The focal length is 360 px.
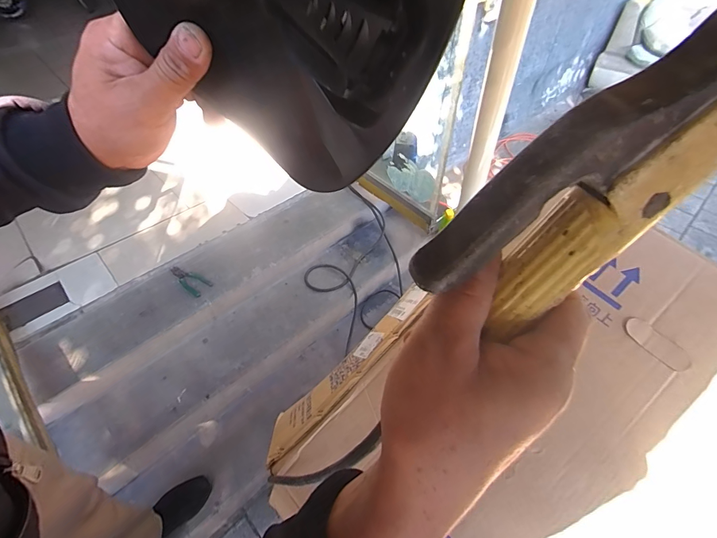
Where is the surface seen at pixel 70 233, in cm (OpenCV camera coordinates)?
(-119.2, -14.7, 148.3)

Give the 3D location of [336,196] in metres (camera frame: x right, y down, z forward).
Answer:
(-0.104, -0.347, 1.722)

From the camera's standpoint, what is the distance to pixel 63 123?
0.911ft

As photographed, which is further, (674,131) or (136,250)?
(136,250)

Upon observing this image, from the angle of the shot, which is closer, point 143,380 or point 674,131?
point 674,131

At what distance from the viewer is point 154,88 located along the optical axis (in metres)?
0.248

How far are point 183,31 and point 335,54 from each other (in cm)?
12.8

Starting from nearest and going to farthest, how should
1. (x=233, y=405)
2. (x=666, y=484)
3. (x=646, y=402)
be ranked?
(x=646, y=402)
(x=666, y=484)
(x=233, y=405)

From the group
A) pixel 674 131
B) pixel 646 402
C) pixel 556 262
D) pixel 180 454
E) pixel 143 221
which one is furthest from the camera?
pixel 143 221

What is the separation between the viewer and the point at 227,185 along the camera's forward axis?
1880 millimetres

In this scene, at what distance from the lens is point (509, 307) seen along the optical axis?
18.3cm

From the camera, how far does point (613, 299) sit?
0.529m

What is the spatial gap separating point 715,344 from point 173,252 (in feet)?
5.140

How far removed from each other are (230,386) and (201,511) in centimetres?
36.4

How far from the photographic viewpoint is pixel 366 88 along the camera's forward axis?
19.1 centimetres

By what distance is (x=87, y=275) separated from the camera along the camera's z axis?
4.421 ft

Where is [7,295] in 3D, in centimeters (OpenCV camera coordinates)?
(-124.6, 9.5, 126.9)

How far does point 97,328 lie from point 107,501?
62.1cm

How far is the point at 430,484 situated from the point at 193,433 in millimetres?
1297

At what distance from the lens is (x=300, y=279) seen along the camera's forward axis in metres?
1.524

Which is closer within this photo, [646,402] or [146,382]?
[646,402]

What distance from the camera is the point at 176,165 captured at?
5.855 ft

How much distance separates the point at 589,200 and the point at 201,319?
53.90 inches
